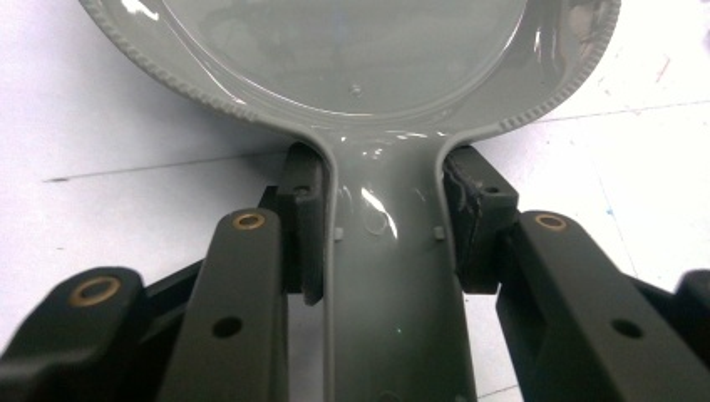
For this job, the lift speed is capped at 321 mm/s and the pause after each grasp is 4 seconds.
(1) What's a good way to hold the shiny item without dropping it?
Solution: Grip both sides firmly, keep it level
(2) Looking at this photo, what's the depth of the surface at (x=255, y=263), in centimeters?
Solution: around 6.6 cm
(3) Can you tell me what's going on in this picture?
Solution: Black gripper jaws sit on either side of the handle of a glossy grey, shallow, rounded item with a ridged rim, above a white surface with faint lines.
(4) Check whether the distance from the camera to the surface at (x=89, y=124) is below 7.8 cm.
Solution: no
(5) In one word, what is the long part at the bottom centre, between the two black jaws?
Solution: Handle
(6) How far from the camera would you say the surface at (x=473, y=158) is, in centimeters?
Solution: around 9.8 cm
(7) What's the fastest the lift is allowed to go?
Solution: The lift speed is capped at 321 mm/s.
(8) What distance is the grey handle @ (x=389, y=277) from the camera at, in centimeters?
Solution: around 9.0 cm
